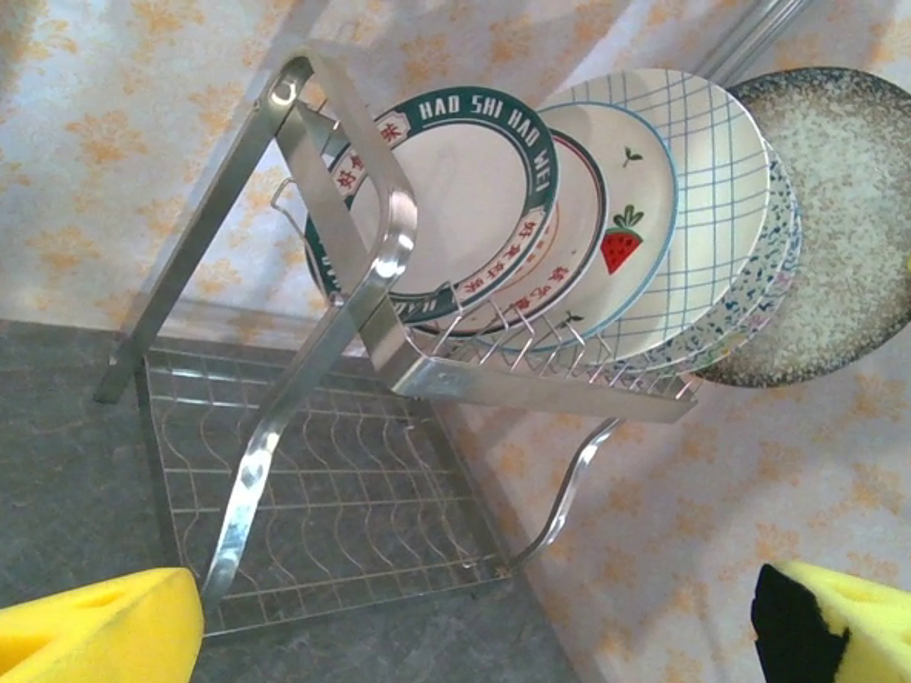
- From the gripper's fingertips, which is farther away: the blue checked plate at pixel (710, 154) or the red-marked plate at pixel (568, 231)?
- The blue checked plate.
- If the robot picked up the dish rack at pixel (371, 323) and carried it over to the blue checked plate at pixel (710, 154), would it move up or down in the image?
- Up.
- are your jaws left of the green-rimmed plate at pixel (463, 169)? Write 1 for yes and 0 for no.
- 0
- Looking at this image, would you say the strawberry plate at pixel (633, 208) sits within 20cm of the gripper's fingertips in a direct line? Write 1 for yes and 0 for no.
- 0
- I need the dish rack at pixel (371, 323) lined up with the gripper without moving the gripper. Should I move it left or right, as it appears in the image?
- Right.
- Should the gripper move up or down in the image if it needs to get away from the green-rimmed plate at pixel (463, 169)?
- Down.
